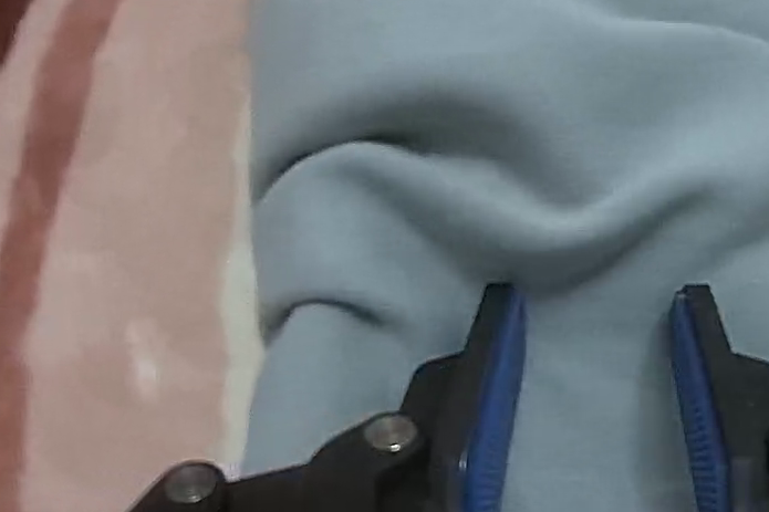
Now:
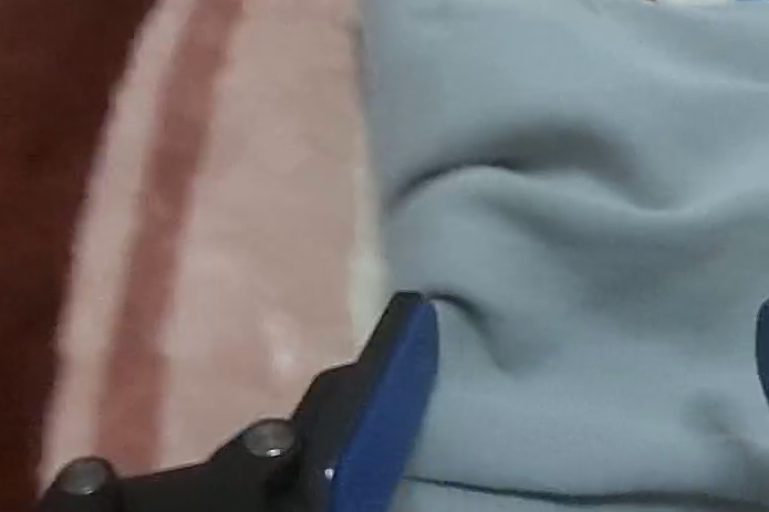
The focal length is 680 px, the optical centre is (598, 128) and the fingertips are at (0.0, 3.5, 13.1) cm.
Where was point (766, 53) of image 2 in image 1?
[712, 2]
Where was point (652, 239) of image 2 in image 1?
[561, 228]
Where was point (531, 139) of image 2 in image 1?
[418, 109]
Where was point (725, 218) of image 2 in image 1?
[652, 203]
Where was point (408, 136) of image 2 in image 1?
[276, 107]
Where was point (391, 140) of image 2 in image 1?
[261, 114]
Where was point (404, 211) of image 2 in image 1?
[270, 198]
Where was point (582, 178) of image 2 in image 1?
[479, 156]
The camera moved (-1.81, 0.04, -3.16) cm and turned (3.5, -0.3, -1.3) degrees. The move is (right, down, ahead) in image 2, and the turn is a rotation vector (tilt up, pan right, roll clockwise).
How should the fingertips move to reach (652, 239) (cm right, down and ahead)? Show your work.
Match in image 1: (561, 228)
Lens distortion: small
With the camera's turn undone = (561, 228) rotated by (-3.5, 0.3, 1.3) degrees = (561, 270)
Disparity in x = 561 - 652 = -91 px
Pixels from centre = 561 - 598 = -37 px
Depth = (focal length · move right - pixels from centre · move ahead) / disparity = (680 · (-1.81) - (-37) · (-3.16)) / (-91) = (-1230.8 - 116.92) / (-91) = -1347.72 / (-91) = 14.8 cm
Right of the camera = (x - centre x) · depth / focal length = (652 - 598) · 14.8 / 680 = 1.2 cm
Down from the camera = (y - centre y) · depth / focal length = (239 - 128) · 14.8 / 680 = 2.4 cm
From the fingertips = (right, down, depth) - fingertips = (1.2, 2.4, 14.8) - (0.0, 3.5, 13.1) = (1.2, -1.1, 1.7) cm
Between the fingers? no
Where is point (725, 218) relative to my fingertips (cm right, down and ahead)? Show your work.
Match in image 1: (652, 203)
Lens distortion: small
With the camera's turn undone = (652, 203) rotated by (-3.5, 0.3, 1.3) degrees = (654, 247)
Disparity in x = 654 - 725 = -71 px
Pixels from centre = 654 - 598 = 56 px
Depth = (focal length · move right - pixels from centre · move ahead) / disparity = (680 · (-1.81) - 56 · (-3.16)) / (-71) = (-1230.8 - (-176.96)) / (-71) = -1053.84 / (-71) = 14.8 cm
Right of the camera = (x - centre x) · depth / focal length = (725 - 598) · 14.8 / 680 = 2.8 cm
Down from the camera = (y - centre y) · depth / focal length = (218 - 128) · 14.8 / 680 = 2.0 cm
From the fingertips = (right, down, depth) - fingertips = (2.8, 2.0, 14.8) - (0.0, 3.5, 13.1) = (2.8, -1.5, 1.7) cm
Between the fingers? no
